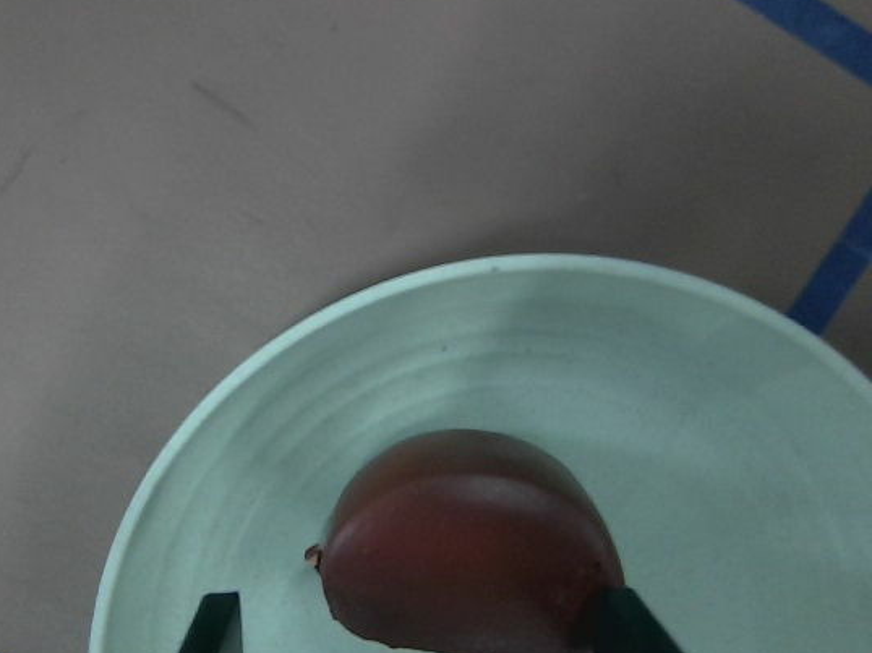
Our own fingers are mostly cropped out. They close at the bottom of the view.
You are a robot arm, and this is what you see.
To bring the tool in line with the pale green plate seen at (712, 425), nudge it right.
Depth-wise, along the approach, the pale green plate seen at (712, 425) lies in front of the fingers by 2.0 cm.
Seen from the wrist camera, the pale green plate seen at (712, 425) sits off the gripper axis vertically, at 3.9 cm up.
